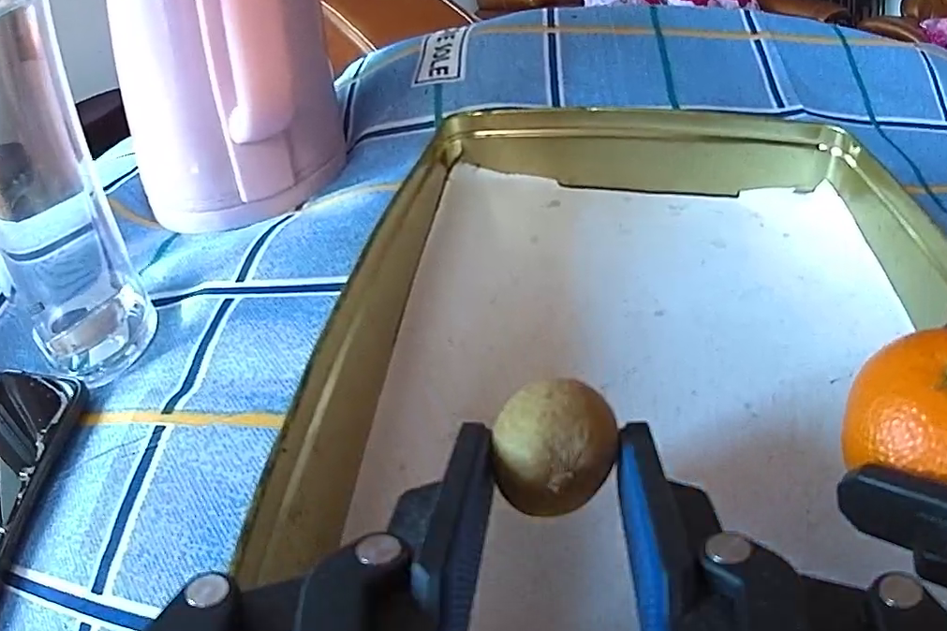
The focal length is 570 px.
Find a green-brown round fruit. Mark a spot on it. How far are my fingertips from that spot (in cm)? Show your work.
Where the fingertips would meet: at (553, 445), depth: about 13.1 cm
Green-brown round fruit: at (557, 427), depth: about 10.7 cm
Ahead = object depth - fingertip depth = 10.7 - 13.1 = -2.4 cm
Right of the fingertips: about 0.1 cm
Down from the fingertips: about -1.0 cm
Total distance = sqrt(ahead^2 + right^2 + down^2) = sqrt((-2.4)^2 + 0.1^2 + (-1.0)^2) = 2.6 cm
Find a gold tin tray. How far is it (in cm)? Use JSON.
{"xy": [583, 148], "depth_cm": 26.6}
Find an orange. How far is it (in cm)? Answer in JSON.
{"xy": [932, 406], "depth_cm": 9.7}
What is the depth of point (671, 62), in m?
0.370
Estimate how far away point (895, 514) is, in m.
0.093
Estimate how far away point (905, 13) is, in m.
2.949
